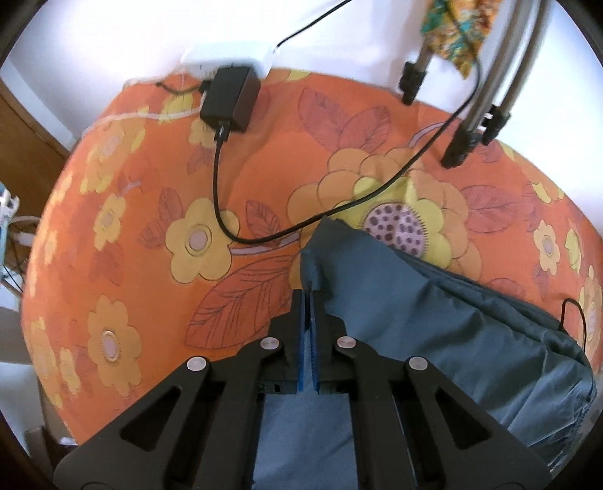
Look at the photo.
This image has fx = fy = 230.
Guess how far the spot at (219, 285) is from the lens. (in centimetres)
17.1 cm

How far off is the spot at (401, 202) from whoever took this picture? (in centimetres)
17.1 cm

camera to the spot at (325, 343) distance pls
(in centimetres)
8.0 cm

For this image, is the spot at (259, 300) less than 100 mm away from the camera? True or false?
false

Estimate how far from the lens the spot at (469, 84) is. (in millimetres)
154 mm

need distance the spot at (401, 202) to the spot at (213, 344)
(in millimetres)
183 mm

